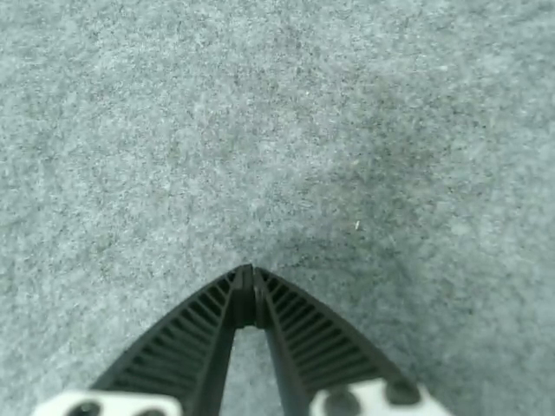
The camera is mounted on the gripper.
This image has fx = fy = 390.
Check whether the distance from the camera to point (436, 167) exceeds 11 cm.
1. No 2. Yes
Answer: 2
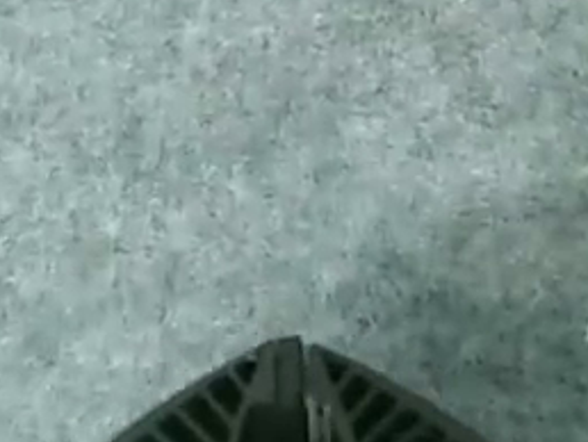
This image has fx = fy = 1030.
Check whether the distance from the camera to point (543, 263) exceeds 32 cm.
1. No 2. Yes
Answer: 1
